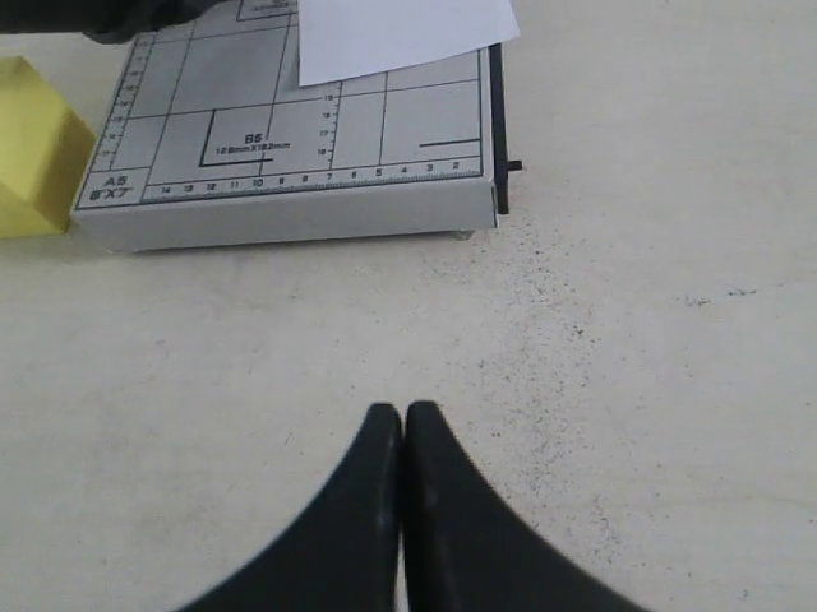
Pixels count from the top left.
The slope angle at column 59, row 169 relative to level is 88 degrees.
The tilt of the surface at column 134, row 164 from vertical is 89 degrees.
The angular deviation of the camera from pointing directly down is 30 degrees.
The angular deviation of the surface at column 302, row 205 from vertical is 3 degrees.
